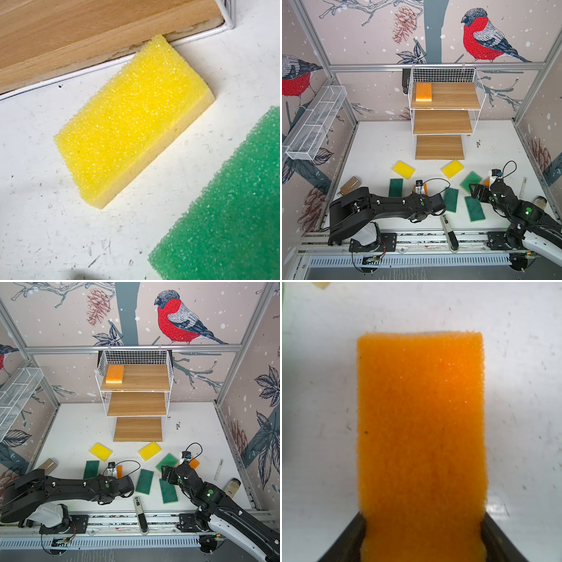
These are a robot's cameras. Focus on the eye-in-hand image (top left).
What's the camera depth reading for the light green sponge located at (261,229), in centimeters?
The light green sponge located at (261,229) appears at a camera distance of 17cm.
Find out if the spot at pixel (193,56) is farther than 10cm from the camera
(Y/N)
Y.
How far into the scene is the spot at pixel (9,253), counting from the camera, in centimeters?
The picture puts the spot at pixel (9,253) at a depth of 30cm.
For this image, is the spot at pixel (255,57) less than 40cm away from the camera? (Y/N)
Y.
ok so the spot at pixel (84,232) and the spot at pixel (180,209), which one is further away from the camera in this shot
Out of the spot at pixel (84,232) and the spot at pixel (180,209), the one further from the camera is the spot at pixel (84,232).
distance from camera to the spot at pixel (7,9), in centimeters?
Judging by eye, the spot at pixel (7,9) is 43cm from the camera.
Between the light green sponge located at (261,229) and the spot at pixel (7,103), how far is it, in centimeters?
Taking depth into account, the spot at pixel (7,103) and the light green sponge located at (261,229) are 30cm apart.
From this vantage point, how far off is the spot at pixel (7,103), in centimeters?
The spot at pixel (7,103) sits 39cm from the camera.
